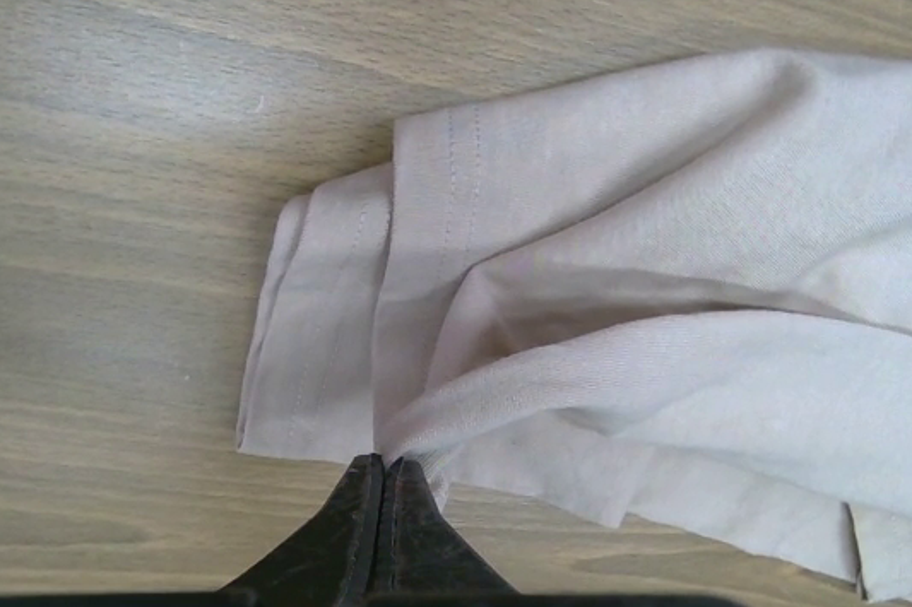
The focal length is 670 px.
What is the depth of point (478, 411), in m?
0.181
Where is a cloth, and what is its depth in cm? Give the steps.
Location: (656, 293)
Edges: (596, 520), (686, 61)
Apparent size = sqrt((686 - 596)**2 + (520 - 61)**2) = 468 px
Physical size ~ 14.4 cm
Depth = focal length * physical size / apparent size = 670 * 14.4 / 468 = 20.6 cm
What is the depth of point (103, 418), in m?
0.196
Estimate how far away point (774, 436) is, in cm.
21.4
